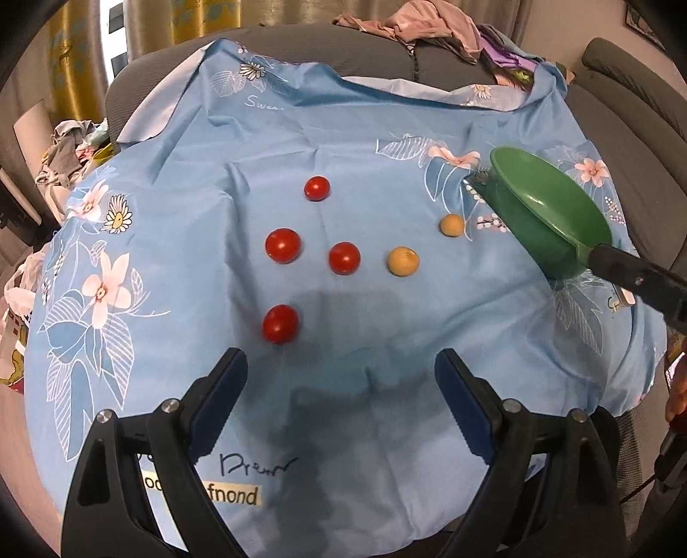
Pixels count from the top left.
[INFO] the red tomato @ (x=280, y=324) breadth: 0.026 m
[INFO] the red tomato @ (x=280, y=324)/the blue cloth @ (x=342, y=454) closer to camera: the blue cloth
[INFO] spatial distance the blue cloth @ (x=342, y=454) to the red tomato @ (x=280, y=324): 0.097 m
